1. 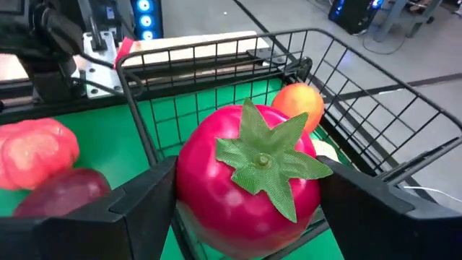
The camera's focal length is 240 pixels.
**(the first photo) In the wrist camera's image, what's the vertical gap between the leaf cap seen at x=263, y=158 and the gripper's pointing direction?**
14 millimeters up

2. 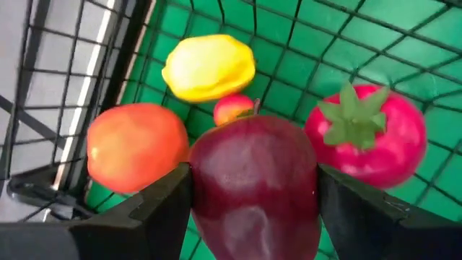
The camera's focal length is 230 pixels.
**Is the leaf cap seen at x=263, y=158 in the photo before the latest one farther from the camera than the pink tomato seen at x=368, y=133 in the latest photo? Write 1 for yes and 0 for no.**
0

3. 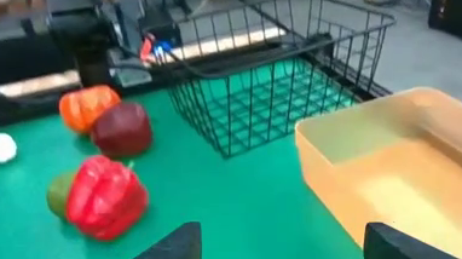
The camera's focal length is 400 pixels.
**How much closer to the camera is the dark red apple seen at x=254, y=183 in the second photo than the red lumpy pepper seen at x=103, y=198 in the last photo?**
288 millimeters

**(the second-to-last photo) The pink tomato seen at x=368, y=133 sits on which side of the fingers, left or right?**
Right

